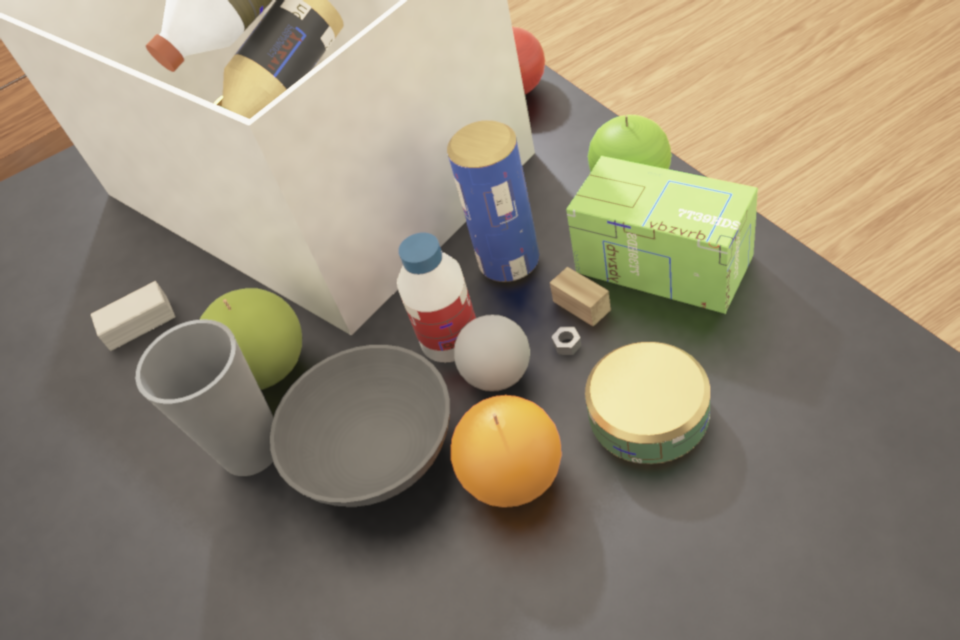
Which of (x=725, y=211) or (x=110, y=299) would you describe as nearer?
(x=725, y=211)

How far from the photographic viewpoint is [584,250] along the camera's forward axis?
0.689 m

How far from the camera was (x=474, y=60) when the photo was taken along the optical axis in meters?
0.704

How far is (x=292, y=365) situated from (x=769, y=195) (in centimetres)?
154.9

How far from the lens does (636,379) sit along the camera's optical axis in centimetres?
59.6

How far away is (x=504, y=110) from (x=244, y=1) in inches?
9.43

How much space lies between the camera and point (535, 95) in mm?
886

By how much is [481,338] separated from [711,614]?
23.8cm

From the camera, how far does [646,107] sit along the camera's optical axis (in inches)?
88.51

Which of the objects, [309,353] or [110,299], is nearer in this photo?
[309,353]

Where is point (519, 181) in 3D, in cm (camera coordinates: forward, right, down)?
(65.5, 3.0, -10.6)

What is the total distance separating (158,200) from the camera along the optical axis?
812mm

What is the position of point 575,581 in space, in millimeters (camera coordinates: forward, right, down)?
(548, 61, 167)

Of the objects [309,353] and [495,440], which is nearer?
[495,440]

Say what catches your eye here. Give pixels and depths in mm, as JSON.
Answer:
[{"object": "block", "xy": [580, 296], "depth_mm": 670}, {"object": "ball", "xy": [492, 352], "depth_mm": 615}]

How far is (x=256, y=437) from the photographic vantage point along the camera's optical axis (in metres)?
0.623

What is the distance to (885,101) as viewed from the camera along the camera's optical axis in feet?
6.850

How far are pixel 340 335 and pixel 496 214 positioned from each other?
0.172 m
